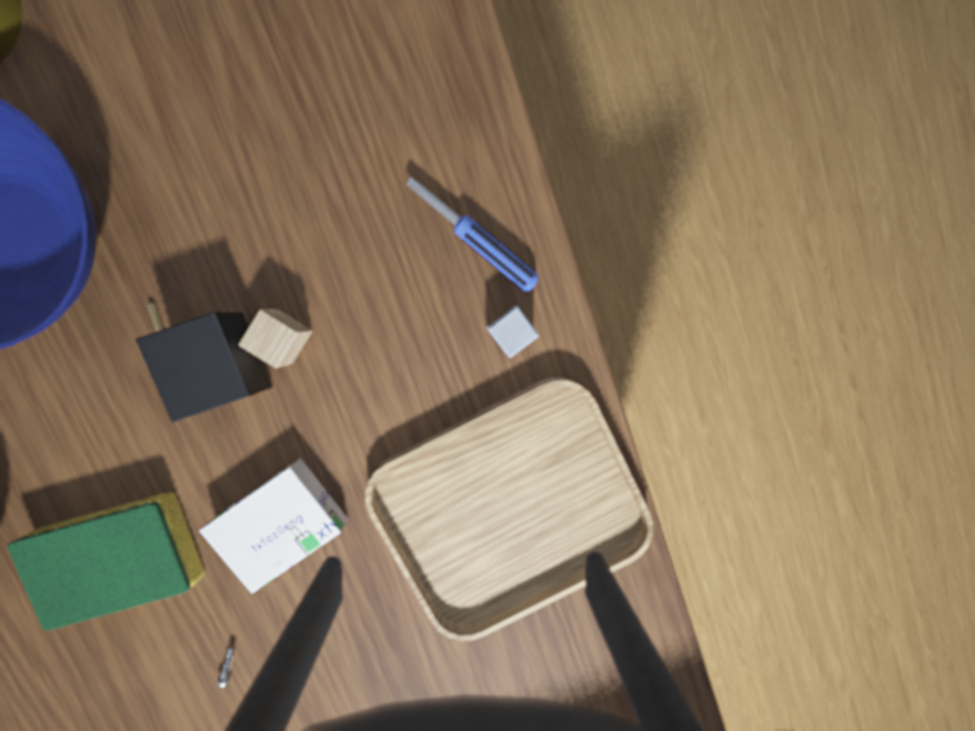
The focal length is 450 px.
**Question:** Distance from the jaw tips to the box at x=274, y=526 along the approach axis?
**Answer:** About 22.6 centimetres along the axis.

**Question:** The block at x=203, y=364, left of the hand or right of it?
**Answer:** The answer is left.

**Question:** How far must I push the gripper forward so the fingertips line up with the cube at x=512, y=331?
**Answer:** Approx. 21.8 centimetres.

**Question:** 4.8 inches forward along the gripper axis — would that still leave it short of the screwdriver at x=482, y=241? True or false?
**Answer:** True

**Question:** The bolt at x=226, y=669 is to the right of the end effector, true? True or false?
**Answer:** False

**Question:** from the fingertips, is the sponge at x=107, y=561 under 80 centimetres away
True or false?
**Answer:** True

